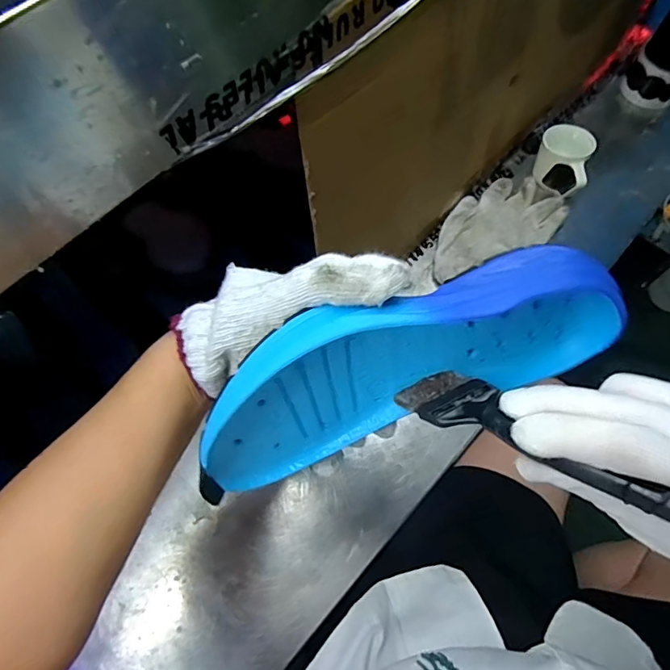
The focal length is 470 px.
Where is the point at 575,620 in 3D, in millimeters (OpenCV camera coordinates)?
(190, 225, 369)

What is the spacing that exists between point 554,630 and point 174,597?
0.36 metres

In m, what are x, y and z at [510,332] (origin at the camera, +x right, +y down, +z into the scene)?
(0.103, -0.001, 0.276)

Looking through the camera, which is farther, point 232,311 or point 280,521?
point 280,521

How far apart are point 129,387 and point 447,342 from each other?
17.8cm

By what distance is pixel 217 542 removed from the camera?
503 mm

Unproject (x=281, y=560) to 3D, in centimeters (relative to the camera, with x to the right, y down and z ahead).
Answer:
(-5.7, 23.9, 49.5)

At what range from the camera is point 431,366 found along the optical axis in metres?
0.27

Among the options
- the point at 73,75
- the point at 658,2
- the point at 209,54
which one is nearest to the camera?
the point at 73,75

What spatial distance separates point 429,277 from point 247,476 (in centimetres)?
41.6

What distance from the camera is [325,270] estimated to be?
0.22 metres

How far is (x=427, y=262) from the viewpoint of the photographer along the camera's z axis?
0.62 m

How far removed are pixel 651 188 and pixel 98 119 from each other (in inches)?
28.39

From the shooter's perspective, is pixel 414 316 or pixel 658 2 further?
pixel 658 2

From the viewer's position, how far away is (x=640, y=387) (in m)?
0.23

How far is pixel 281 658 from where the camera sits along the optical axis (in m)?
0.46

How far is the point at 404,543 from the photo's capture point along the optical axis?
49.7 cm

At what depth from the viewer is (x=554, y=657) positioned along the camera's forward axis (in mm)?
260

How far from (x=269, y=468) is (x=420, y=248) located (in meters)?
0.43

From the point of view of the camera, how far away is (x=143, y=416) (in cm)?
25.0

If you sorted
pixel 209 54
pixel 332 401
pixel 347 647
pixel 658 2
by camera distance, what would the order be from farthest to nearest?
pixel 658 2
pixel 347 647
pixel 332 401
pixel 209 54

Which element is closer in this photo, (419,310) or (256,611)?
(419,310)

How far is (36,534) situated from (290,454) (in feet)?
0.43
